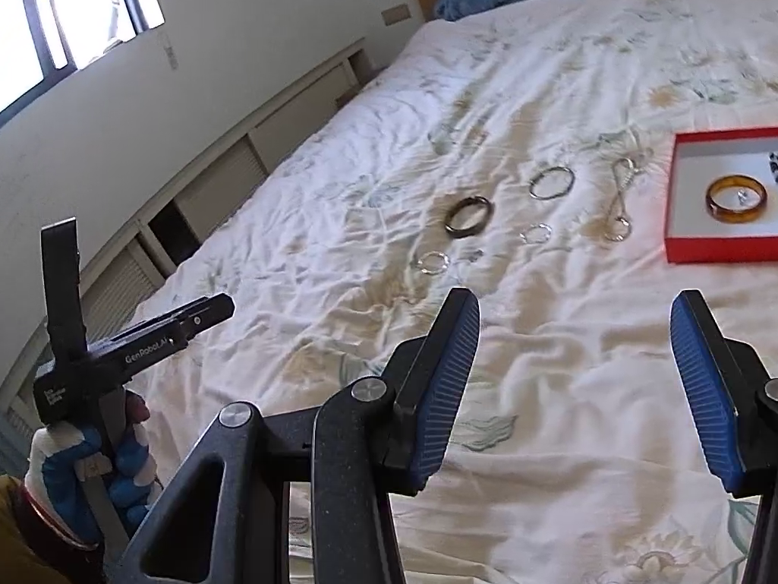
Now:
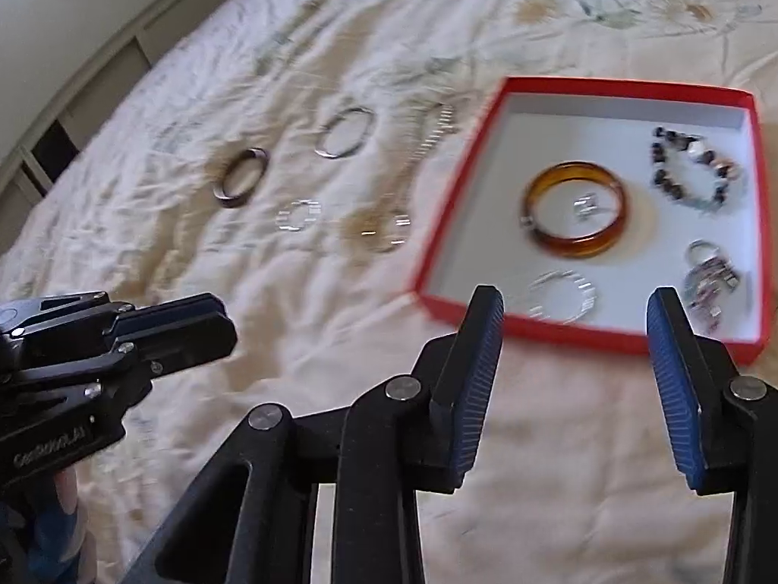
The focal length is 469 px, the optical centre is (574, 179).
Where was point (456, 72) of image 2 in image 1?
[625, 140]
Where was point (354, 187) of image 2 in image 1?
[582, 209]
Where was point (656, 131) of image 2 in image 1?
[770, 155]
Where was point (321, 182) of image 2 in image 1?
[545, 213]
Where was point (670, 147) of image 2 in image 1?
out of view
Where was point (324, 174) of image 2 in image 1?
[545, 208]
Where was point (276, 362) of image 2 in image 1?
[552, 314]
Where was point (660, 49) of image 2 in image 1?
[758, 112]
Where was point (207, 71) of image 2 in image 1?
[368, 155]
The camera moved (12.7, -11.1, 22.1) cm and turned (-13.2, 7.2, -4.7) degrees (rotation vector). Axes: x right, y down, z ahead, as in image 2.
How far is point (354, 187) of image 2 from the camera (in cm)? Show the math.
Match in image 1: (582, 209)
Lens distortion: too large to triangulate
Depth ~ 37.2 cm
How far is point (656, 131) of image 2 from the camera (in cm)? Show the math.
Match in image 1: (770, 155)
Lens distortion: too large to triangulate
Depth ~ 36.3 cm
